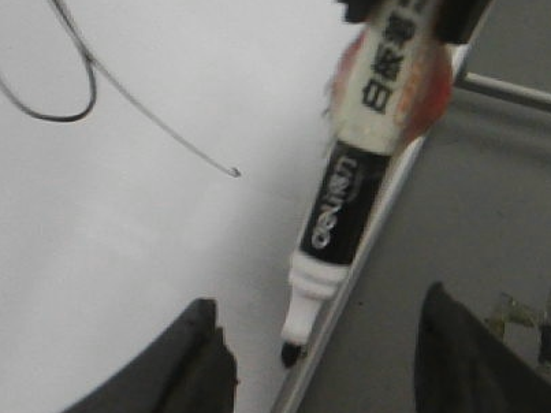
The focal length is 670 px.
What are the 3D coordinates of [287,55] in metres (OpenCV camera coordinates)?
(0.007, -0.089, 0.394)

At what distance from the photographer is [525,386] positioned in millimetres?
87

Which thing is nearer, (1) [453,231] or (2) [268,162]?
(2) [268,162]

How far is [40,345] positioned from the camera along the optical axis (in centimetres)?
31.6

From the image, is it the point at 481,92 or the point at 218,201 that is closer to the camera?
the point at 218,201

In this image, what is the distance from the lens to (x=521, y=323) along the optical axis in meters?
1.160

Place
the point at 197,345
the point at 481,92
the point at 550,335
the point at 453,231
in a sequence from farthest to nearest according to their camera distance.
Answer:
the point at 481,92 → the point at 453,231 → the point at 550,335 → the point at 197,345

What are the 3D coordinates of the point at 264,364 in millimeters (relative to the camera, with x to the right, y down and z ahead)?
(-6, 92, 396)

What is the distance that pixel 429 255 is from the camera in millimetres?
1255

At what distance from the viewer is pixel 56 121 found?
1.033 ft

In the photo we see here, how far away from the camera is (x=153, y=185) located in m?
0.346

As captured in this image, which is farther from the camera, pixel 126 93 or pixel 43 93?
pixel 126 93

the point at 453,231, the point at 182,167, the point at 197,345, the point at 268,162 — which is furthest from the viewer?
the point at 453,231

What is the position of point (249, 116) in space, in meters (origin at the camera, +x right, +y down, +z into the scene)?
(-0.015, -0.051, 0.380)

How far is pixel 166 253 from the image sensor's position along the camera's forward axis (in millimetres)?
352

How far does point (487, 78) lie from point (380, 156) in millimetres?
1289

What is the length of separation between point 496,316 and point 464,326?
1.144 m

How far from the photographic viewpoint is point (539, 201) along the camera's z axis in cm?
125.8

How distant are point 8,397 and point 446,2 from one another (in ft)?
0.864

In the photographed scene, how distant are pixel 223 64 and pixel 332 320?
0.176 m

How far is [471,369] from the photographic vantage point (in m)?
0.095

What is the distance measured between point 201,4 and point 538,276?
101.1 centimetres

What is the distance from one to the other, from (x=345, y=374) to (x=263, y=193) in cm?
84.5
